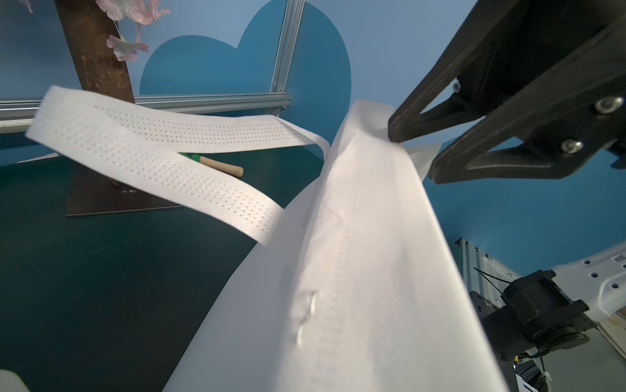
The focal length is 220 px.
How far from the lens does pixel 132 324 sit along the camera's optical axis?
235 millimetres

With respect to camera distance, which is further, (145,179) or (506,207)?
(506,207)

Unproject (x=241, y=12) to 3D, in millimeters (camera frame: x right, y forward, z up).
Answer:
(-156, 502, 424)

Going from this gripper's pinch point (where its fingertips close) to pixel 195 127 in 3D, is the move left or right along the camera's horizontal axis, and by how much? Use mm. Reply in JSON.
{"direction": "left", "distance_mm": 64}

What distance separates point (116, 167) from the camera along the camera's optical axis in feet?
0.29

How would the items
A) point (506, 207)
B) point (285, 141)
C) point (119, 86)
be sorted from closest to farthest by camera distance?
point (285, 141) < point (119, 86) < point (506, 207)

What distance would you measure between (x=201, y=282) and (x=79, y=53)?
0.27 meters

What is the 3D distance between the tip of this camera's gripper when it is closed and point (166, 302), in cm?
24.2

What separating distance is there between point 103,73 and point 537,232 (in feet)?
2.84

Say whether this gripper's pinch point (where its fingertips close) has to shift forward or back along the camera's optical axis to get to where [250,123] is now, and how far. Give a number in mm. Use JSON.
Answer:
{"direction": "forward", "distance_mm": 47}

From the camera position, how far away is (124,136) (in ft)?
0.30

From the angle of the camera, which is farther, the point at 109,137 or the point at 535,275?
the point at 535,275

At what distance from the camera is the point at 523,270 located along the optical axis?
58.0cm

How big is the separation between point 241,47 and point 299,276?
0.65 m

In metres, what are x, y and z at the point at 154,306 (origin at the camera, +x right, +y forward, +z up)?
(-0.179, 0.253, -0.103)

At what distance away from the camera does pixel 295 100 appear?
69.6 cm

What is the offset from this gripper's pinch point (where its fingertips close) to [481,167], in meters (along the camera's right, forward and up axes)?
(0.081, 0.007, 0.070)

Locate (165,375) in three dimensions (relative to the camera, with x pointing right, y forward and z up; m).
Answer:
(-0.143, 0.216, -0.151)

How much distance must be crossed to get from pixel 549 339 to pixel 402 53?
571mm

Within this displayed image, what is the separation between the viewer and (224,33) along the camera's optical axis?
0.50m

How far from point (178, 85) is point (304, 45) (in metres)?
0.36

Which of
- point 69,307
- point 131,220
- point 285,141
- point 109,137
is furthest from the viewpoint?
point 131,220

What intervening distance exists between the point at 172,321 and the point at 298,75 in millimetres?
660

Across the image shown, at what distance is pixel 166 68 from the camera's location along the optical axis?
0.45 meters

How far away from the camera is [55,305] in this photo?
0.734 feet

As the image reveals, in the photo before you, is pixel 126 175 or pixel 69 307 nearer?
pixel 126 175

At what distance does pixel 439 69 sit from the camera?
0.10 m
